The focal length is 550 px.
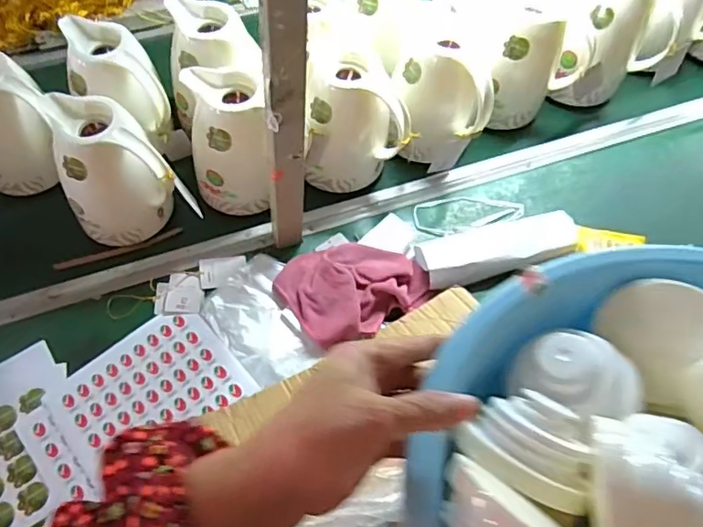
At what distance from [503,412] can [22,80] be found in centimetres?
76.8

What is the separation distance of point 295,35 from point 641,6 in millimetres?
714

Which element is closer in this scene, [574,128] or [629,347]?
[629,347]

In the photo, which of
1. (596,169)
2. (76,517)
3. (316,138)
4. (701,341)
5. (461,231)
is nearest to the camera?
(76,517)

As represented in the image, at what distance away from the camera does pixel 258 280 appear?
2.674 feet

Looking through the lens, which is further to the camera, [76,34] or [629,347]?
[76,34]

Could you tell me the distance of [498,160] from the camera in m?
1.024

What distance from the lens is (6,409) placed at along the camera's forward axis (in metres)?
0.671

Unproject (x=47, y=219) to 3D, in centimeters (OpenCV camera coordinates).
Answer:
(-55.6, -8.1, 94.1)

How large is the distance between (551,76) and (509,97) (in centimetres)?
9.6

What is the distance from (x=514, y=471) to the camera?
32.7 cm

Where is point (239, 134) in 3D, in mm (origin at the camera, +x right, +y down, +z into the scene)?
(-162, -183, 768)

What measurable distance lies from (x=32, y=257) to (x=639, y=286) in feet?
3.083

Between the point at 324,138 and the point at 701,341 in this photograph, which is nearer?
the point at 701,341

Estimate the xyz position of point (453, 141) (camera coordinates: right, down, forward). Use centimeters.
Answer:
(16.5, -20.3, 94.2)

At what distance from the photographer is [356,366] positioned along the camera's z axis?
32.9 centimetres

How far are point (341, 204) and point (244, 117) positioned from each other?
0.258 m

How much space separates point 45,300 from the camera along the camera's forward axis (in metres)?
0.767

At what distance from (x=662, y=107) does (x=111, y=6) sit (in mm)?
1108

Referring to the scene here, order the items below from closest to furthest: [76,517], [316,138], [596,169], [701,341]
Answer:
[76,517]
[701,341]
[316,138]
[596,169]

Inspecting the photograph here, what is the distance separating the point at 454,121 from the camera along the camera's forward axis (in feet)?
3.103

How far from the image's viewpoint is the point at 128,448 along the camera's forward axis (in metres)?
0.298

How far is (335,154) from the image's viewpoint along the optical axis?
0.871 m
